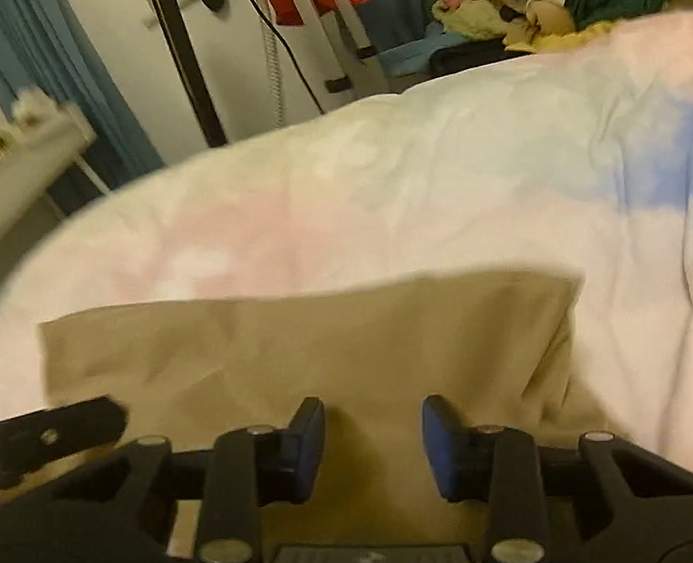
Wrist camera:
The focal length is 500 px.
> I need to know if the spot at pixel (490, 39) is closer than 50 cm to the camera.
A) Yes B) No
B
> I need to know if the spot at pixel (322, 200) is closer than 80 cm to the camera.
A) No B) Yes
B
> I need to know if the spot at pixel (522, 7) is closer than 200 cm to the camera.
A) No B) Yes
B
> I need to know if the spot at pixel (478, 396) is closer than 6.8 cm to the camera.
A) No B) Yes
A
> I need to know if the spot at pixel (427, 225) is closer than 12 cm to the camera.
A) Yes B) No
B
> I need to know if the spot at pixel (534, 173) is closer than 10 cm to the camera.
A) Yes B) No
B
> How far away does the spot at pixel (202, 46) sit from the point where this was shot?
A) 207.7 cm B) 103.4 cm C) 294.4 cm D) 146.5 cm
D
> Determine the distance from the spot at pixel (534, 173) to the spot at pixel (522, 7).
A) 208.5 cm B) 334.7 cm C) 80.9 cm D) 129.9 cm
C
